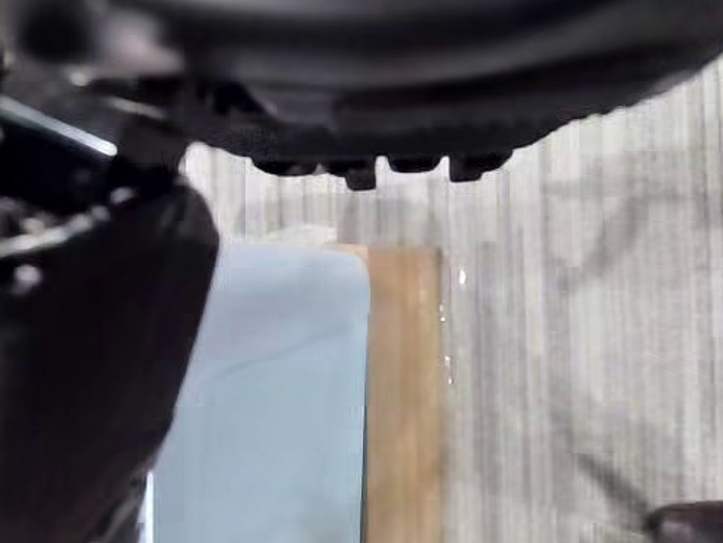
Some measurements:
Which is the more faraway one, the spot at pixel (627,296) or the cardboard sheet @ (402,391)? the cardboard sheet @ (402,391)
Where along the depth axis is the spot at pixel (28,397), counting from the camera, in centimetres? about 4.1 centimetres
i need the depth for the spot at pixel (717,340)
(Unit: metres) about 0.524 metres
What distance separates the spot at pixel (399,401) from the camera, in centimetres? about 69.6 centimetres
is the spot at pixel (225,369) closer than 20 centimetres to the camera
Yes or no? no
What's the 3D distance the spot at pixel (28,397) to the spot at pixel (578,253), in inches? about 24.9 inches
